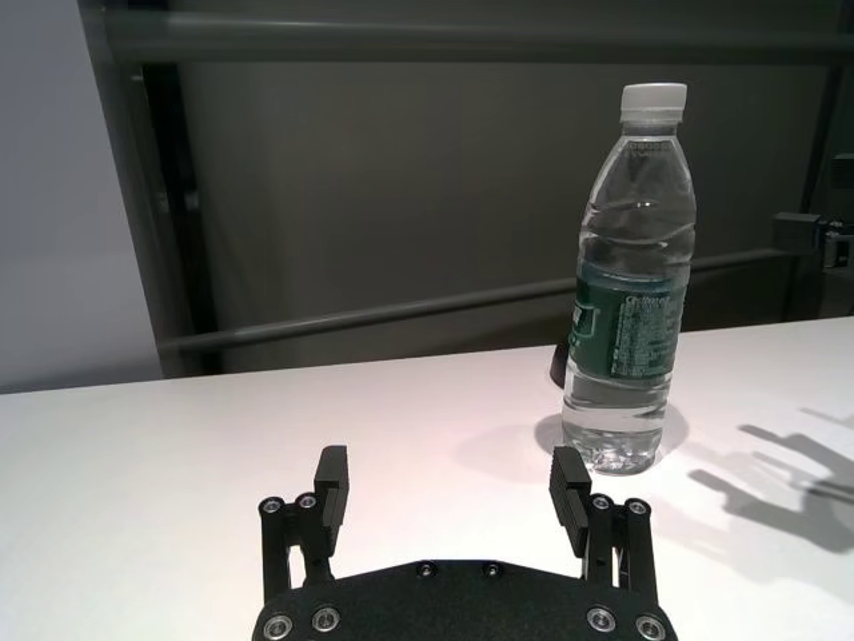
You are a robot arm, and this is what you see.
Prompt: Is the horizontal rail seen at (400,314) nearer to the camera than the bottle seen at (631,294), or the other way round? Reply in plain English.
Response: the bottle

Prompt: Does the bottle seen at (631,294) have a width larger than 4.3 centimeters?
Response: yes

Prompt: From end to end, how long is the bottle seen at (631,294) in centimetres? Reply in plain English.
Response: Looks like 21.9 centimeters.

